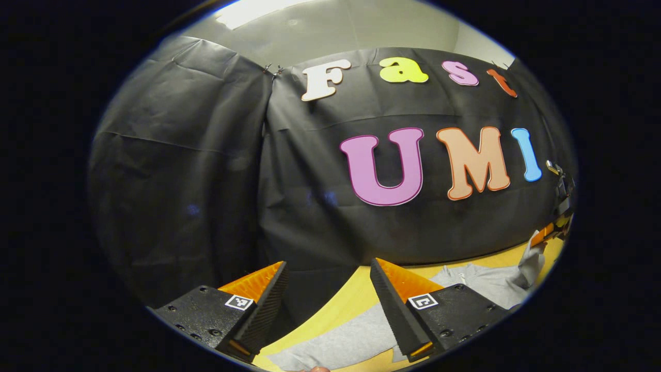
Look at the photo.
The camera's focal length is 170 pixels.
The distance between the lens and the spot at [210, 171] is 42.1 cm.
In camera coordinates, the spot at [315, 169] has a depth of 67.1 cm.
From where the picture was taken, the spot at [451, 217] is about 49.9 cm away.
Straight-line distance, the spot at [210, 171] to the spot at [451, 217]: 86.8 cm.
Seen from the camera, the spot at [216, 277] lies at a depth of 34.9 cm.
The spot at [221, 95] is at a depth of 45.3 cm.
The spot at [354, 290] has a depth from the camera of 45.9 cm.
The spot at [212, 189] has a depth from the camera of 42.5 cm.
